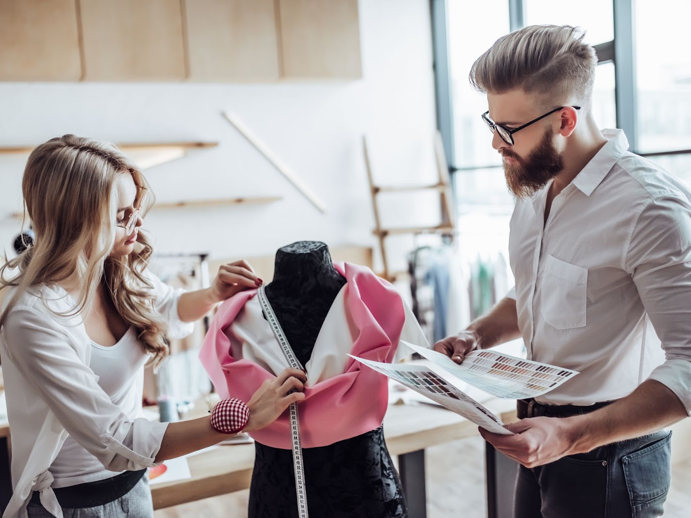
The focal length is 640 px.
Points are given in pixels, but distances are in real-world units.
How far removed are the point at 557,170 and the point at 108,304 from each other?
1080 millimetres

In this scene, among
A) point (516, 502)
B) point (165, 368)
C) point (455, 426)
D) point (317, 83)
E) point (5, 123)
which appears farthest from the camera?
point (317, 83)

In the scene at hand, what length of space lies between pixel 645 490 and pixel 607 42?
9.82ft

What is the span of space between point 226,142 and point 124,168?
3.36m

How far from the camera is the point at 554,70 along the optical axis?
4.28ft

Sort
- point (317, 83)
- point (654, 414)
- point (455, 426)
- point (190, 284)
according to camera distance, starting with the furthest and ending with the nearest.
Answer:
point (317, 83) > point (190, 284) > point (455, 426) > point (654, 414)

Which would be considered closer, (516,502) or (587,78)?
(587,78)

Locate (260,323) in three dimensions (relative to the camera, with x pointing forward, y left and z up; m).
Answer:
(1.48, 0.20, -0.15)

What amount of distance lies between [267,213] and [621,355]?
12.4ft

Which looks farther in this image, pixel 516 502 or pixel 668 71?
pixel 668 71

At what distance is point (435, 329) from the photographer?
4373 millimetres

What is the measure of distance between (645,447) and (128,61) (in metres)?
3.59

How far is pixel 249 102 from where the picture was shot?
4737 millimetres

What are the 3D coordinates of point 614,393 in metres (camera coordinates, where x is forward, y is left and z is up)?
(1.33, -0.57, -0.28)

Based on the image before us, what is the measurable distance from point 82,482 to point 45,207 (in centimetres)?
59

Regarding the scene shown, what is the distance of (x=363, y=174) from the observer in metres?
5.20

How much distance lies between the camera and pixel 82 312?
134 cm

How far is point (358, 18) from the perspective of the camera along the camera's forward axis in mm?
4530

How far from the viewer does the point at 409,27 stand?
5.27 meters

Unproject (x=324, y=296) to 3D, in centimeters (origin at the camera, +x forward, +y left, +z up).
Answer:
(147, 5, -9)

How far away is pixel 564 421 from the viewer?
1.15 m

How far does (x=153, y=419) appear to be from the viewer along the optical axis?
2263 millimetres

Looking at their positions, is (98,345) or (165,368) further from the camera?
(165,368)
